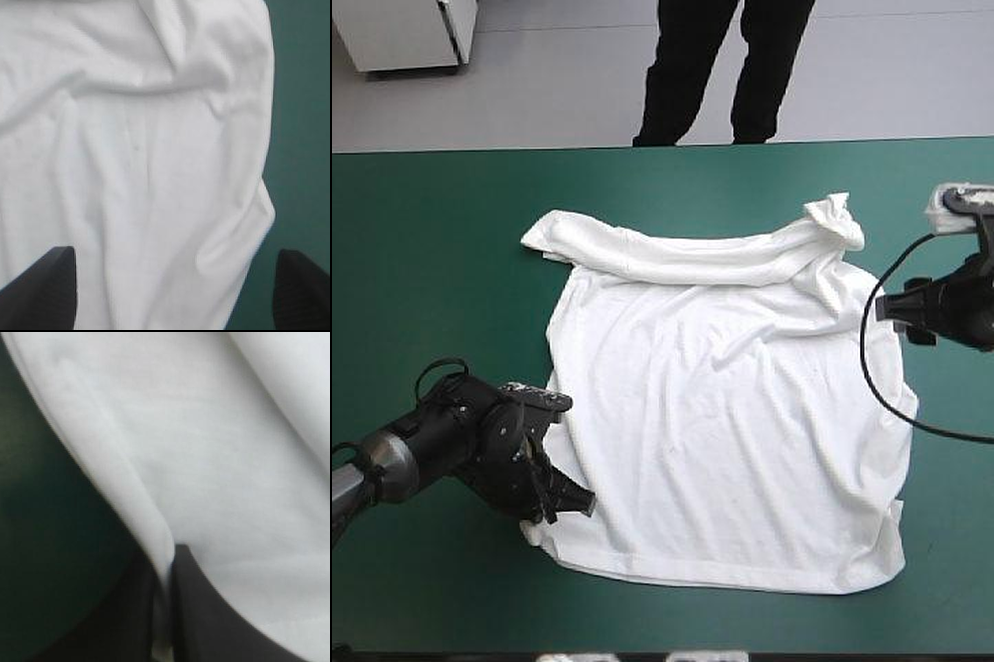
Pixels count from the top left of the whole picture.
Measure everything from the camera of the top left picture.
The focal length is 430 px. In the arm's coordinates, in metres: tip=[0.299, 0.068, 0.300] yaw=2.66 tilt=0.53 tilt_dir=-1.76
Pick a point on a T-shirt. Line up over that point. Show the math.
T-shirt: pixel (67, 150)
Going straight down, the gripper lands at: (216, 246)
Offset right in the image ≈ -0.126 m
Offset up in the image ≈ 0.076 m
Image right, in the arm's axes = (cos(yaw), sin(yaw)) = (cos(2.66), sin(2.66)) = (-0.886, 0.463)
Image up, in the arm's axes = (-sin(yaw), cos(yaw)) = (-0.463, -0.886)
Move = offset right × image right + offset up × image up = -0.126 × (-0.886, 0.463) + 0.076 × (-0.463, -0.886) = (0.076, -0.126) m
Goal = tip + move = (0.299, 0.068) + (0.076, -0.126) = (0.375, -0.058) m
Length of the move = √(0.076² + (-0.126)²) = 0.147 m
Already lined up (within 0.02 m)? 0.147 ≥ 0.02, so no
